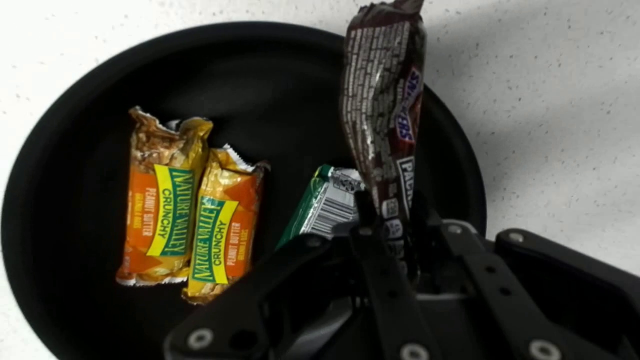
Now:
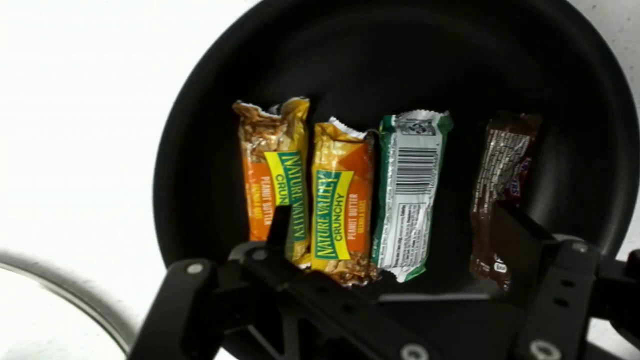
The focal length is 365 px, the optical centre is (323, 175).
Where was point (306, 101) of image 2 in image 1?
[209, 122]
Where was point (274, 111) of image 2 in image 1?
[172, 126]
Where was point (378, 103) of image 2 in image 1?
[283, 143]
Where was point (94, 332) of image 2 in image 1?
out of view
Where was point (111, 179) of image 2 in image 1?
out of view
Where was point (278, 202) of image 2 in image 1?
[161, 215]
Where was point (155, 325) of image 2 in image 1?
on the gripper
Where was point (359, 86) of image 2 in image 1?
[269, 123]
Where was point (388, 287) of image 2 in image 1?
hidden
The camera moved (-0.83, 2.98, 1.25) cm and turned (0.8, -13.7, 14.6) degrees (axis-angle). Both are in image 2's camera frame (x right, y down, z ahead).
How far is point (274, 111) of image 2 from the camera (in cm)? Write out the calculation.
Same point in image 1: (172, 126)
Lens distortion: small
With the camera's turn undone = (172, 126) rotated by (-0.8, 13.7, -14.6) degrees = (260, 161)
Disparity in y = 161 − 111 = 50 px
Pixels from centre = 161 − 175 = -14 px
Depth = (focal length × move down − pixels from centre × move ahead) / disparity = (365 × 2.98 − (-14) × 1.25) / 50 = (1087.7 − (-17.5)) / 50 = 1105.2 / 50 = 22.1 cm
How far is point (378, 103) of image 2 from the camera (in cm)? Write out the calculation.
Same point in image 1: (283, 143)
Lens distortion: small
With the camera's turn undone = (283, 143) rotated by (-0.8, 13.7, -14.6) degrees = (364, 148)
Disparity in y = 148 − 103 = 45 px
Pixels from centre = 148 − 175 = -27 px
Depth = (focal length × move down − pixels from centre × move ahead) / disparity = (365 × 2.98 − (-27) × 1.25) / 45 = (1087.7 − (-33.75)) / 45 = 1121.45 / 45 = 24.9 cm
